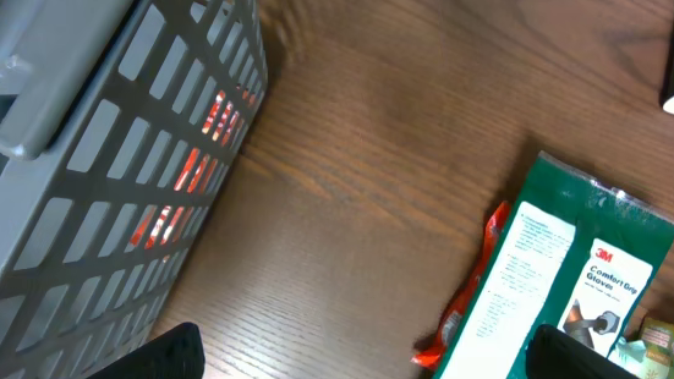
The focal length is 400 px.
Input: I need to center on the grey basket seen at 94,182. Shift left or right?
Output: Left, as far as I can tell.
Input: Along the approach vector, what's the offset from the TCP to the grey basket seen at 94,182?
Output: 2.4 inches from the fingertips.
